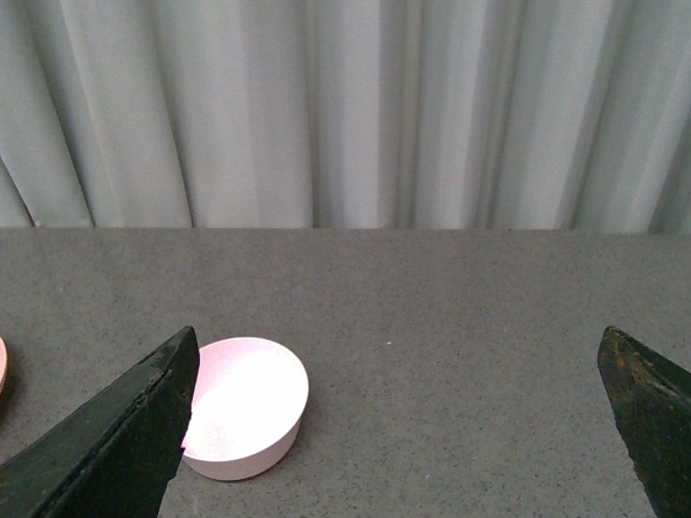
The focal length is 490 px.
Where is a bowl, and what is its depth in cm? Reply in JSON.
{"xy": [244, 405], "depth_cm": 43.6}
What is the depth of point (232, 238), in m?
0.686
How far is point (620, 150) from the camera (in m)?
0.681
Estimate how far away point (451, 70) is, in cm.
61.0
